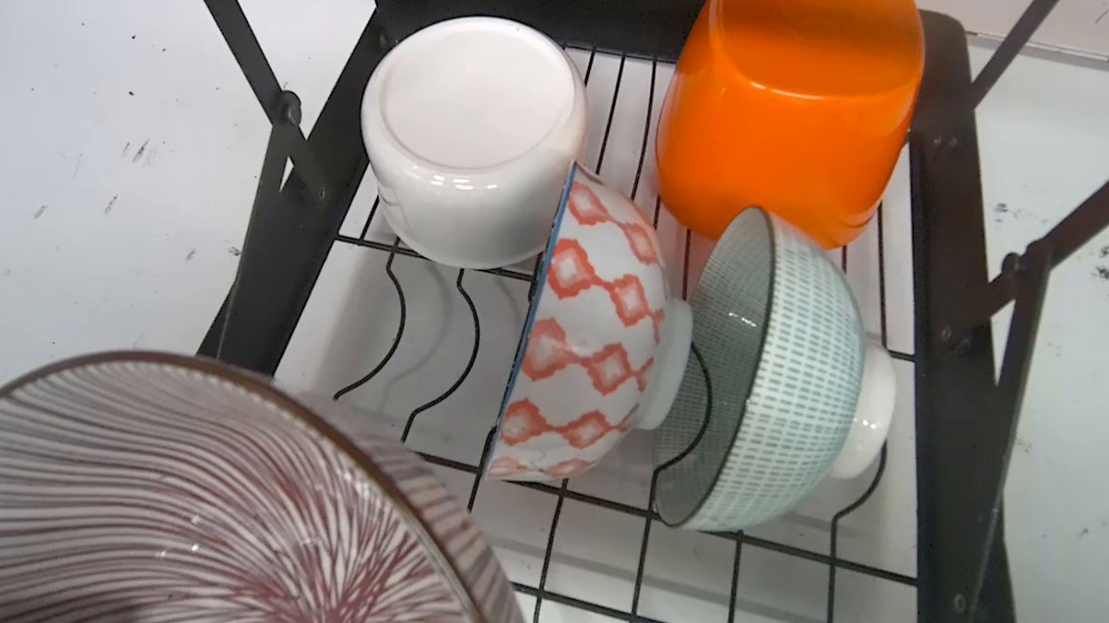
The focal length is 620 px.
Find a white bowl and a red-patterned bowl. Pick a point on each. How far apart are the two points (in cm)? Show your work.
White bowl: at (476, 90), depth ~ 27.7 cm
Red-patterned bowl: at (605, 328), depth ~ 18.6 cm
Difference in the image plane ~ 11.0 cm
Depth difference = 27.7 - 18.6 = 9.1 cm
Distance = sqrt(difference in the image plane**2 + depth difference**2) = sqrt(11.0**2 + 9.1**2) = 14.3 cm
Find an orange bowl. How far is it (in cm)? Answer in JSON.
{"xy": [789, 105], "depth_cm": 23.9}
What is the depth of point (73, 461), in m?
0.106
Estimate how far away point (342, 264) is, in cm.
30.3
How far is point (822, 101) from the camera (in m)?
0.236
